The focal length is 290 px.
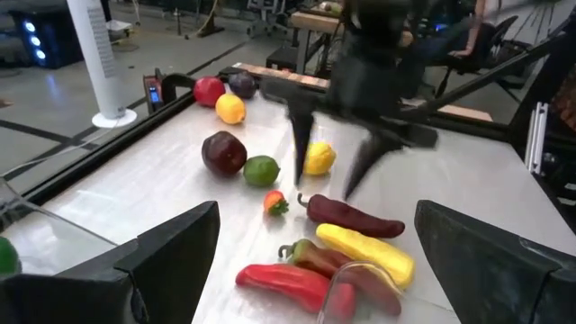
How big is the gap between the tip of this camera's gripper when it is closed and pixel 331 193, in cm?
35.4

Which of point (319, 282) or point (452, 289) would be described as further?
point (319, 282)

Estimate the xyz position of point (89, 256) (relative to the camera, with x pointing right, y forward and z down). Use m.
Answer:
(-0.223, 0.319, 0.102)

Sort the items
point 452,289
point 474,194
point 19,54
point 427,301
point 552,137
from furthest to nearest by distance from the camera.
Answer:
point 19,54, point 552,137, point 474,194, point 427,301, point 452,289

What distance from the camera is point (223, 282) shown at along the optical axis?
0.316m

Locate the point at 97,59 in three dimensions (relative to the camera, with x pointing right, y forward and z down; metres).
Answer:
(-1.218, 1.818, -0.661)

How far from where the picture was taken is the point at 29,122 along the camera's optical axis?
201.1 centimetres

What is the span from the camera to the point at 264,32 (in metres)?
4.819

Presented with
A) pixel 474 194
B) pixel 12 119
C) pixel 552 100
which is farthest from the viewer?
pixel 12 119

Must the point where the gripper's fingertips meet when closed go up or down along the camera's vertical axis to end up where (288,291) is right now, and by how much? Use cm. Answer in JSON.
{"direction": "down", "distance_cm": 10.6}

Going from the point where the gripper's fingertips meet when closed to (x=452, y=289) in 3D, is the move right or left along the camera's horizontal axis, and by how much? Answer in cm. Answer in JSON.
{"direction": "right", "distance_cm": 3.8}

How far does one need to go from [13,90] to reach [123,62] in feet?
3.261

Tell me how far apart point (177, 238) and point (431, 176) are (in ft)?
1.756

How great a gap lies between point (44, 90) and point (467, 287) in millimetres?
3207

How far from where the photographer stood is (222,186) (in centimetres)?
44.0

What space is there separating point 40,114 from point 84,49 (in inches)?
29.06

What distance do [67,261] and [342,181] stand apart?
38.1 cm

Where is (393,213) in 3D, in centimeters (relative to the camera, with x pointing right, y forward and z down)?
(15.4, 43.5, 7.3)

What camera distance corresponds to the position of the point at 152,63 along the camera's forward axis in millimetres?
3139

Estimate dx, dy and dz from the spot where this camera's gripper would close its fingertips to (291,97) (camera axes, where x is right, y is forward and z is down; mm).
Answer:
(-10, 160, -81)

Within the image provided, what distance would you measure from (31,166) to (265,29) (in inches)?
159.06

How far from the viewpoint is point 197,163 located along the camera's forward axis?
479 mm

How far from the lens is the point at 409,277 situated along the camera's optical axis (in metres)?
0.312

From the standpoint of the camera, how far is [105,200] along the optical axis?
38.9cm

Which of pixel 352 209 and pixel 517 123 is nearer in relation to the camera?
pixel 352 209

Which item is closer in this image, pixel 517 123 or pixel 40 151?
pixel 517 123

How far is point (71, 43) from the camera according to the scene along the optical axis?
110.41 inches
